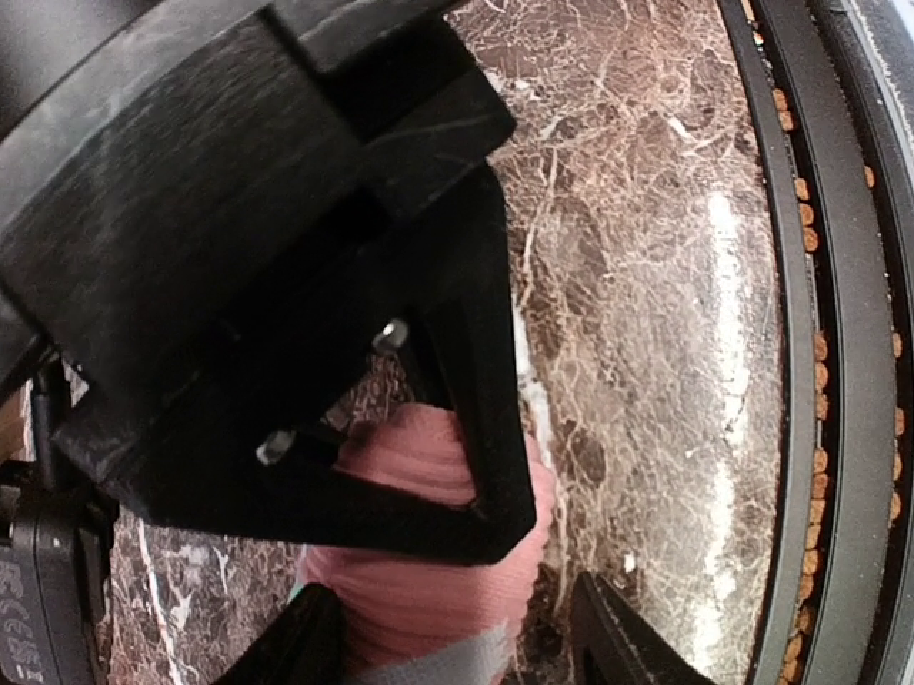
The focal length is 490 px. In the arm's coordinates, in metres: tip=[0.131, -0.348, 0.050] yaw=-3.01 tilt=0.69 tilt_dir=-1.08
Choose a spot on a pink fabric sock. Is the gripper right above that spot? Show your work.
Pink fabric sock: pixel (410, 610)
Spot straight below the gripper: (464, 591)
Error right in the picture: about -0.011 m
Error up in the picture: about -0.004 m
Picture right, in the arm's axes = (cos(yaw), sin(yaw)) = (cos(-3.01), sin(-3.01)) = (-0.991, -0.131)
Picture up, in the arm's axes = (-sin(yaw), cos(yaw)) = (0.131, -0.991)
Move = error right * picture right + error up * picture up = -0.011 * (-0.991, -0.131) + (-0.004) * (0.131, -0.991) = (0.010, 0.005) m
Target = tip + move = (0.131, -0.348) + (0.010, 0.005) = (0.141, -0.343) m
Distance to move = sqrt(0.010^2 + 0.005^2) = 0.011 m
Lined up (within 0.02 m)? 0.011 < 0.02, so yes
